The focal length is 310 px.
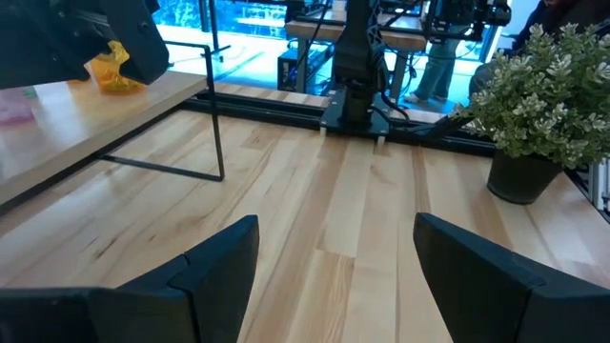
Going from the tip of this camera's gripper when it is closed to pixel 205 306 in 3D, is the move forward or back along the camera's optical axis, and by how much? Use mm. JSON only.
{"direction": "back", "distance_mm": 45}

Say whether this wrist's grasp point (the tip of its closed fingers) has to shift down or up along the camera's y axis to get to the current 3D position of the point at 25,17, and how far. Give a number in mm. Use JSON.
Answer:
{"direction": "up", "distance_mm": 98}

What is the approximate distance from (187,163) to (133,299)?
18.01 inches

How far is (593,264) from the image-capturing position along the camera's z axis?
34.3cm

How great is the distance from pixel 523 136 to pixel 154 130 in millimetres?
563

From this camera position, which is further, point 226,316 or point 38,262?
point 38,262

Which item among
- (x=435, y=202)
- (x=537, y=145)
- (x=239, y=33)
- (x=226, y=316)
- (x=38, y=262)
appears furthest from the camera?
(x=239, y=33)

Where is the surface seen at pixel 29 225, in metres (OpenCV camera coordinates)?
(-0.316, 0.058, 0.346)

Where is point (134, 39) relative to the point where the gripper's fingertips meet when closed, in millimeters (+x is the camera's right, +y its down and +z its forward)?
(-95, -85, 40)

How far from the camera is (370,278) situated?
312 mm

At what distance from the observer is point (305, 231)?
0.363 m

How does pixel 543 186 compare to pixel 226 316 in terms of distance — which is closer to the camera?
pixel 226 316

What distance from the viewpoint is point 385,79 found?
21.08 inches

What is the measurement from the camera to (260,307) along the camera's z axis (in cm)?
27.9

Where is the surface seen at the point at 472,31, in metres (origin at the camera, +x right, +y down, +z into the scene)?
(0.913, -0.793, 1.700)

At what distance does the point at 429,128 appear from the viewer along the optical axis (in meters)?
0.567

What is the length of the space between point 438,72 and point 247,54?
229.4cm

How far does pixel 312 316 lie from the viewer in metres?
0.273

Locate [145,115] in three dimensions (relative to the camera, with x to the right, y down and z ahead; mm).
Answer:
(-146, -53, 275)

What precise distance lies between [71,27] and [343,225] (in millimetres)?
307

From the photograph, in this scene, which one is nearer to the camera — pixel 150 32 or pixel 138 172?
pixel 150 32

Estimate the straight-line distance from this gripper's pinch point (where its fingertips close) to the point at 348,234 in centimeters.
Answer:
26.1

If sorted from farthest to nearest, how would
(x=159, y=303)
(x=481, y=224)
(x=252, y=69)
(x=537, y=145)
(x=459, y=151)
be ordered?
1. (x=252, y=69)
2. (x=459, y=151)
3. (x=481, y=224)
4. (x=537, y=145)
5. (x=159, y=303)

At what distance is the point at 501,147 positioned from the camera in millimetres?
358

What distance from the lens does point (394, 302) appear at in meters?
0.290

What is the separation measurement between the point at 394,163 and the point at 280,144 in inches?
7.68

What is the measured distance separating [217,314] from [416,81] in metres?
3.234
